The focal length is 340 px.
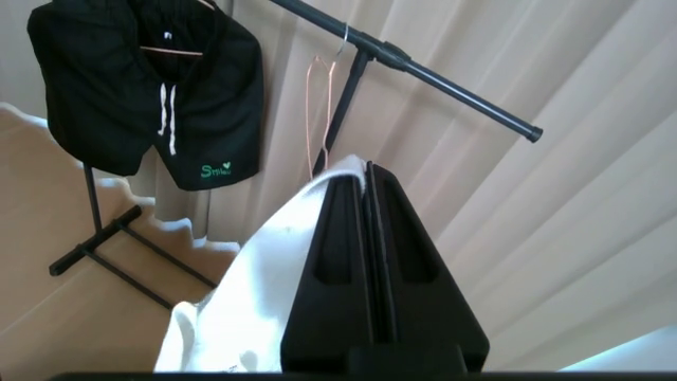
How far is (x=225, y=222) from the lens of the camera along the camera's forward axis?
1.434 m

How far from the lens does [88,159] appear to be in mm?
874

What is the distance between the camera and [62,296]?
1.219m

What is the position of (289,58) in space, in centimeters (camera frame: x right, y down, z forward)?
(-11.7, -33.7, 88.8)

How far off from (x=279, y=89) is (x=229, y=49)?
192 millimetres

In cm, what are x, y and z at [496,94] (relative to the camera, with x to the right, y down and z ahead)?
(36.8, -21.4, 77.6)

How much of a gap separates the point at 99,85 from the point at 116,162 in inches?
10.14

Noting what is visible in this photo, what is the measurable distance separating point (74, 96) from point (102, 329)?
0.868 metres

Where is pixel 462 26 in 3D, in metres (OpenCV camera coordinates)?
(0.276, -0.349, 0.735)

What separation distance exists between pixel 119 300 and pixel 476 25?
1.457 metres

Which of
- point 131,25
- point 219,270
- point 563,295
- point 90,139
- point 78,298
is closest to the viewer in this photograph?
point 131,25

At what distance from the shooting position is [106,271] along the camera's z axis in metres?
1.331

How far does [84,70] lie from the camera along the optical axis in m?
0.683

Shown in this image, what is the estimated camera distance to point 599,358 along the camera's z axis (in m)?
1.096

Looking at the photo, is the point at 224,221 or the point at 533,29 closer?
the point at 533,29

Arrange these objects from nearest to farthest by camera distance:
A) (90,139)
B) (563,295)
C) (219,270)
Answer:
(90,139), (563,295), (219,270)

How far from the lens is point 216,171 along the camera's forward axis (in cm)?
100.4

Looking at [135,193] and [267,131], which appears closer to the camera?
[267,131]

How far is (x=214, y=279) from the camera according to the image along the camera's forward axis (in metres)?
1.444

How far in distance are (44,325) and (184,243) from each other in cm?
53.1

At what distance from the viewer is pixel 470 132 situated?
0.853 m

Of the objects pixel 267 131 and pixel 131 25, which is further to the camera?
pixel 267 131

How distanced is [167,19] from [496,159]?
83.3cm
